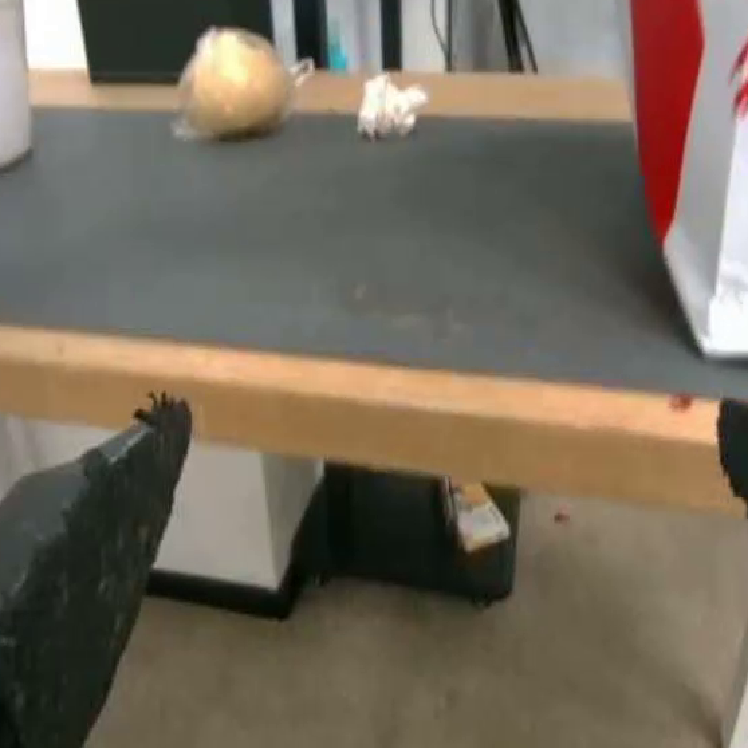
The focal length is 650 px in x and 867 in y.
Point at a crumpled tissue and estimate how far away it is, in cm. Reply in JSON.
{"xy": [392, 106], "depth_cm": 53.4}
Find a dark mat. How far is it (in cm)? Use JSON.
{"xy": [302, 250], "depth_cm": 35.5}
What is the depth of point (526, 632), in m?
1.265
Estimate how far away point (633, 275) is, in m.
0.309
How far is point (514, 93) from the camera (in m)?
0.674
